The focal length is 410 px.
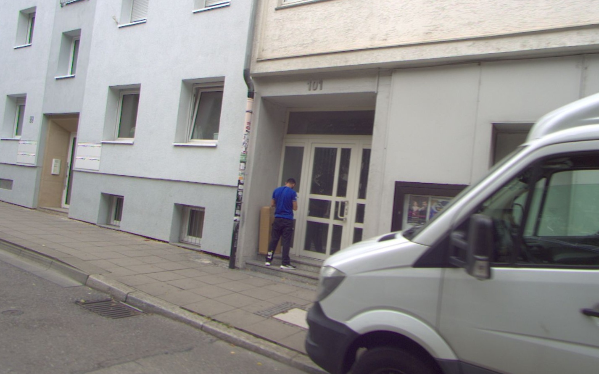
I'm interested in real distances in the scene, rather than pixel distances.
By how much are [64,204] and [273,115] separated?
8.47 metres

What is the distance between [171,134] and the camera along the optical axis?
9568 mm

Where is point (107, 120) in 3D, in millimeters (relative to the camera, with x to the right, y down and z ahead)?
(-4969, -1664, 11150)

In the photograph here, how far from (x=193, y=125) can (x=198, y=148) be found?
38.4 inches

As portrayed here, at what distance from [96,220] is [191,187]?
354cm

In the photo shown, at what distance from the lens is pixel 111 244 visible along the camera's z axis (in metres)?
8.45

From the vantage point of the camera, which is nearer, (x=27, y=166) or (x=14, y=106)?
(x=27, y=166)

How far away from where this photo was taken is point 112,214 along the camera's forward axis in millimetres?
11132

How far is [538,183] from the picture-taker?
2.33 metres

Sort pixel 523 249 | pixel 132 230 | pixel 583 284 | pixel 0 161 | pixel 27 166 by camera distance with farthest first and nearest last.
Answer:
pixel 0 161 → pixel 27 166 → pixel 132 230 → pixel 523 249 → pixel 583 284

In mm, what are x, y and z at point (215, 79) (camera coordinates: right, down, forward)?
(-1788, -2222, 9066)

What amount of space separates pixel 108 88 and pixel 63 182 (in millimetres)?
3756

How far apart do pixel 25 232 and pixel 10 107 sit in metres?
7.74

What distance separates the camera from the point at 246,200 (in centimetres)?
780

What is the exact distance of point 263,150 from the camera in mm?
7961

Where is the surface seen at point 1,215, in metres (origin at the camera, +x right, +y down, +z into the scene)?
(-7.49, 0.70, 10.91)

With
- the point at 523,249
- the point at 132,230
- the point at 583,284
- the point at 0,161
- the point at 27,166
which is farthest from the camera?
the point at 0,161

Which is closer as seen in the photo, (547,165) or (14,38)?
(547,165)

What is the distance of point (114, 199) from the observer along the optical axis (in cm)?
1114

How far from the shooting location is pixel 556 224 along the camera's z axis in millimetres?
2270

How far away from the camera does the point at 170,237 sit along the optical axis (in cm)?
931

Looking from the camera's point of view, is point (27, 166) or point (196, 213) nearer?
point (196, 213)

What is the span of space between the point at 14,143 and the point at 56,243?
25.0ft
